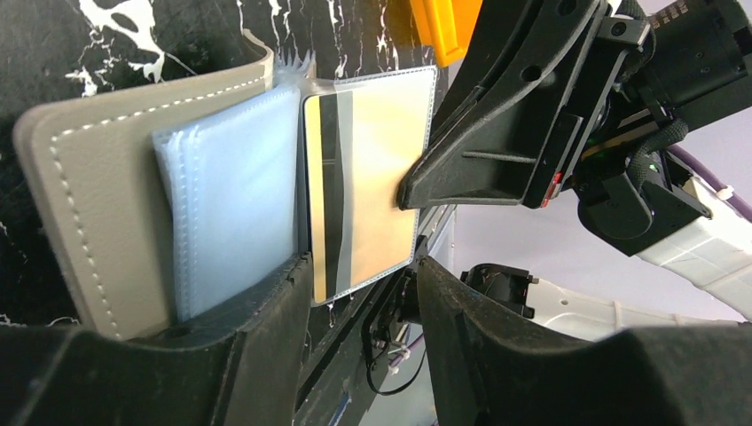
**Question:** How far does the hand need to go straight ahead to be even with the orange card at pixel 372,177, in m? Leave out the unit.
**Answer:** 0.022

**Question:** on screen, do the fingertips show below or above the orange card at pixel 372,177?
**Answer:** below

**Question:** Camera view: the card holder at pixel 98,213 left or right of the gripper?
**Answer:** left

